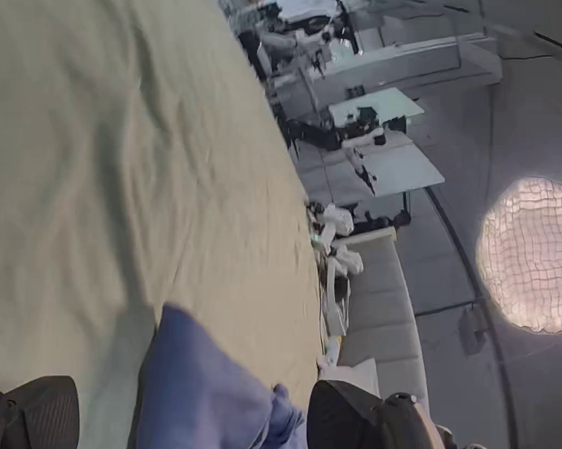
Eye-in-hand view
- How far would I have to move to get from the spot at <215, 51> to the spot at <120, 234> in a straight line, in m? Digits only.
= 0.498
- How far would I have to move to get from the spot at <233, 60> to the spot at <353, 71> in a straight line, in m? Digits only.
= 5.798
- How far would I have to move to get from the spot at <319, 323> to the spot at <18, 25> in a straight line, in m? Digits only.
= 0.945
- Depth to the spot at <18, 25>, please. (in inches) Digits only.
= 4.0
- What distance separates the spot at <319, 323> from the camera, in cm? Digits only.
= 91.0
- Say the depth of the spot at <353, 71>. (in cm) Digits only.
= 560.5
